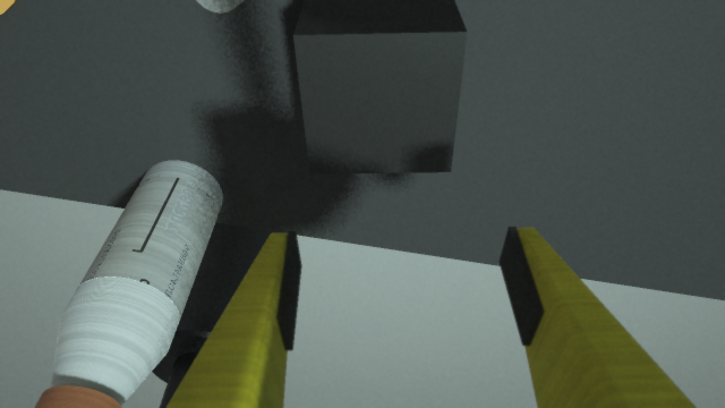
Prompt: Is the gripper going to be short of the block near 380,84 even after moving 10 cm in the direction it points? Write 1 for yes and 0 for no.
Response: 0

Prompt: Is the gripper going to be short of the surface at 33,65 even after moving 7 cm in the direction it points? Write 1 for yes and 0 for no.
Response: 1

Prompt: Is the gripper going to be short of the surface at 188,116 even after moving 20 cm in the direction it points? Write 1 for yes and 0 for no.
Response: 0

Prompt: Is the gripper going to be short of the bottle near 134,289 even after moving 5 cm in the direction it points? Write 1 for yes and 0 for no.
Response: 0

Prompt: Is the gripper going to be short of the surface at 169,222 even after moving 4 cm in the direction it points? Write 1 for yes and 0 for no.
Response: 1

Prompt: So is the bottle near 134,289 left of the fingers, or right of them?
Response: left

